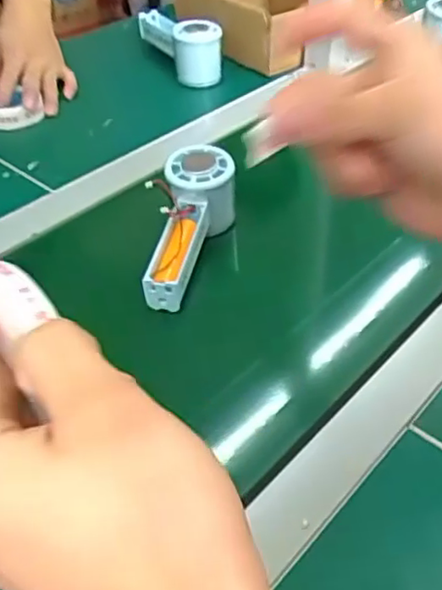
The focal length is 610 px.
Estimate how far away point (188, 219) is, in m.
0.46
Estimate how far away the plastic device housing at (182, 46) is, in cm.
74.5
